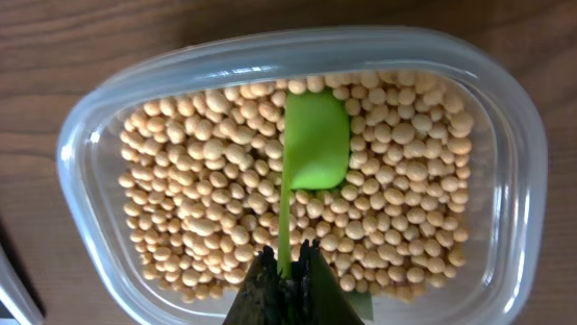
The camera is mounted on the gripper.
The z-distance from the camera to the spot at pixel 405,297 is 138 mm.
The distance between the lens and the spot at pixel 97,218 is 132 mm.
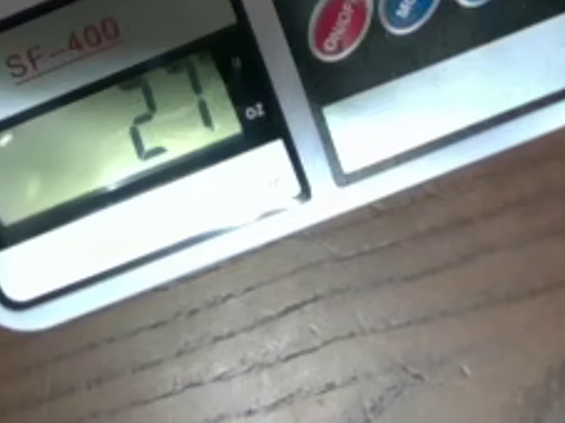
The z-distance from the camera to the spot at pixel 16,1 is 141 mm.
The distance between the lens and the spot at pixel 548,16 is 162 mm.
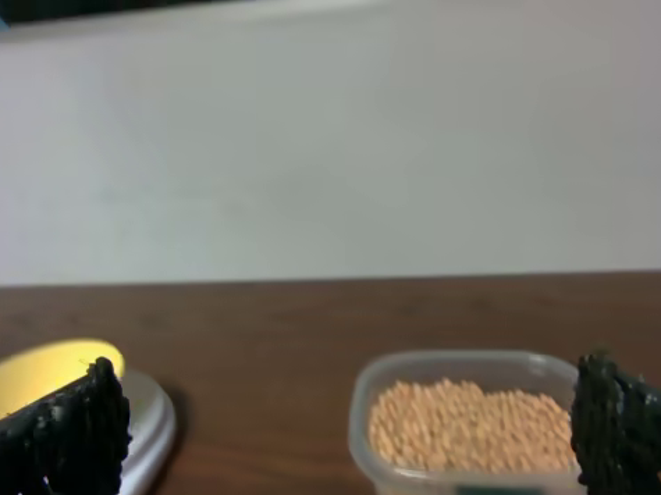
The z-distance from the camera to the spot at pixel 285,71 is 557 mm.
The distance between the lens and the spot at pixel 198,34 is 556 mm.
